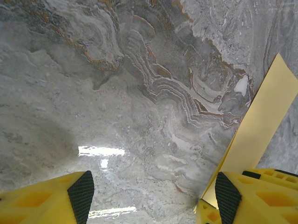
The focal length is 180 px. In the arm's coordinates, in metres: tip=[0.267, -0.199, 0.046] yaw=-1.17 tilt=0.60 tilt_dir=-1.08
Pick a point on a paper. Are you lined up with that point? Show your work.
Paper: at (261, 131)
Spot straight below the gripper: (124, 149)
Gap right in the picture ≈ 0.182 m
Gap up in the picture ≈ -0.041 m (as if seen from straight overhead; perspective puts the point's pixel above the landing spot)
Picture right, in the arm's axes = (cos(yaw), sin(yaw)) = (cos(-1.17), sin(-1.17)) = (0.390, -0.921)
Picture up, in the arm's axes = (-sin(yaw), cos(yaw)) = (0.921, 0.390)
Move = gap right × picture right + gap up × picture up = 0.182 × (0.390, -0.921) + (-0.041) × (0.921, 0.390) = (0.033, -0.184) m
Target = tip + move = (0.267, -0.199) + (0.033, -0.184) = (0.300, -0.383) m
Distance to move = √(0.033² + (-0.184)²) = 0.187 m
Lined up (within 0.02 m)? 0.187 ≥ 0.02, so no
